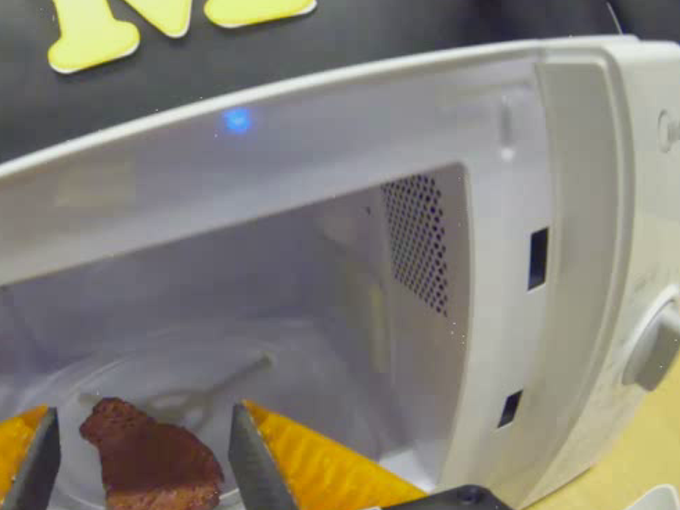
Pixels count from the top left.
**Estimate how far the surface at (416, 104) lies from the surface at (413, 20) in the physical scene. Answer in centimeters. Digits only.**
58.9

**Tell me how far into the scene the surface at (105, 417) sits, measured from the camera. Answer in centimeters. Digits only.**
25.7

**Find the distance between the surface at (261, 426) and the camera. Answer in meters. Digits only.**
0.135

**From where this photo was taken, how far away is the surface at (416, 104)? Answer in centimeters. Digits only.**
11.7

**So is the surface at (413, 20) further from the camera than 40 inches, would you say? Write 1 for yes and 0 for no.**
0

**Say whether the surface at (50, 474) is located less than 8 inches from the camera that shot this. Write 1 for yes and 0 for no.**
1

